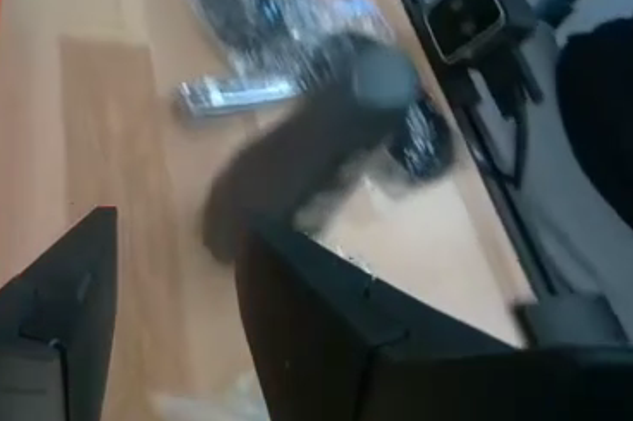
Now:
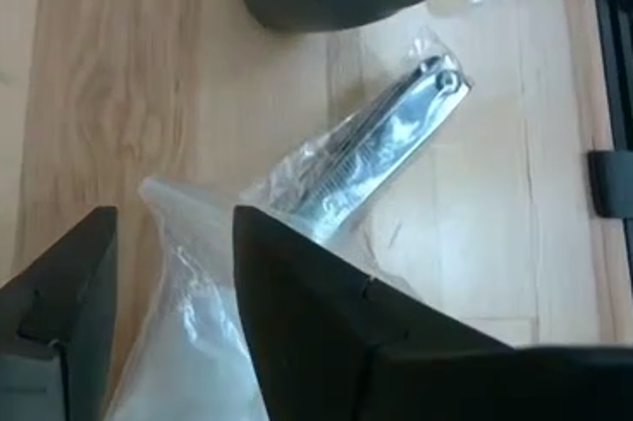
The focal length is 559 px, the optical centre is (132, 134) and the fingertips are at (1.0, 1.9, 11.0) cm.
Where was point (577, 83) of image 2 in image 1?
[487, 253]
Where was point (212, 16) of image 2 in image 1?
[188, 266]
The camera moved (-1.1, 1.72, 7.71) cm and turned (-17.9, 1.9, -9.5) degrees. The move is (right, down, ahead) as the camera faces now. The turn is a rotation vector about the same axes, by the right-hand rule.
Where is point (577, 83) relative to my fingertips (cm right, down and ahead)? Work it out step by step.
In image 1: (487, 253)
Lens distortion: small
With the camera's turn undone = (487, 253) rotated by (17.9, -1.9, 9.5) degrees = (442, 129)
Shift in x = 442 - 577 = -135 px
Pixels from centre = 442 - 132 = 310 px
Depth = (focal length * move right - pixels from centre * move ahead) / shift = (559 * (-1.1) - 310 * 7.71) / (-135) = (-614.9 - 2390.1) / (-135) = -3005 / (-135) = 22.3 cm
Right of the camera ~ 18.0 cm
Down from the camera ~ -2.1 cm
From the fingertips = (right, down, depth) - fingertips = (18.0, -2.1, 22.3) - (1.0, 1.9, 11.0) = (17.0, -4.0, 11.3) cm
Between the fingers? no
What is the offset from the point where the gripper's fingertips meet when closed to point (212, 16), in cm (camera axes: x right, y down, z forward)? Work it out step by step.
In image 1: (188, 266)
Lens distortion: small
With the camera's turn undone = (188, 266) rotated by (17.9, -1.9, 9.5) degrees = (160, 95)
Shift in y = 95 - 16 = 79 px
Pixels from centre = 95 - 134 = -39 px
Depth = (focal length * move down - pixels from centre * move ahead) / shift = (559 * 1.72 - (-39) * 7.71) / 79 = (961.48 - (-300.69)) / 79 = 1262.17 / 79 = 16.0 cm
Right of the camera = (x - centre x) * depth / focal length = (212 - 132) * 16.0 / 559 = 2.3 cm
Down from the camera = (y - centre y) * depth / focal length = (16 - 134) * 16.0 / 559 = -3.4 cm
From the fingertips = (right, down, depth) - fingertips = (2.3, -3.4, 16.0) - (1.0, 1.9, 11.0) = (1.3, -5.3, 5.0) cm
Between the fingers? no
